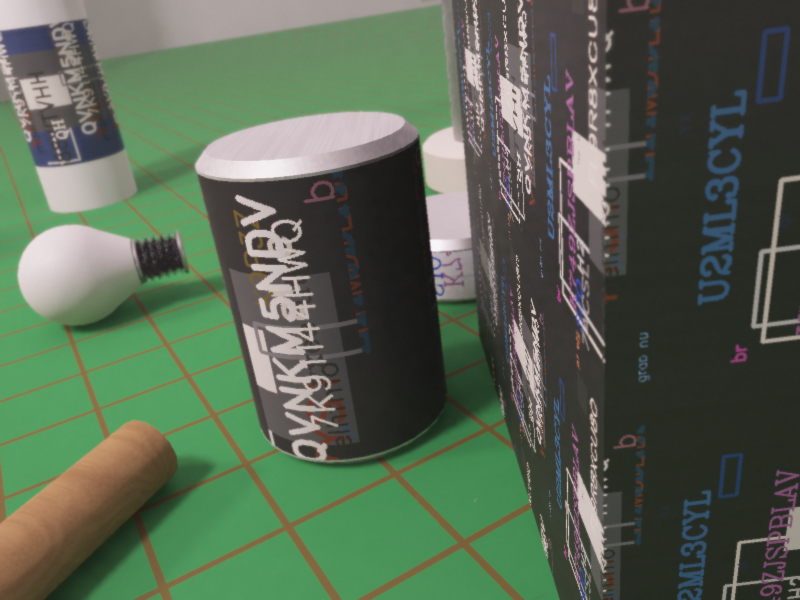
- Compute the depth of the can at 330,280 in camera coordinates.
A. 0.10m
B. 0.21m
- B
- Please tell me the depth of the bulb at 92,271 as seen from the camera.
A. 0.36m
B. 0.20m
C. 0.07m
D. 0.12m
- A
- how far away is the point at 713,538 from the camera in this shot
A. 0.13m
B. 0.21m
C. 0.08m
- A
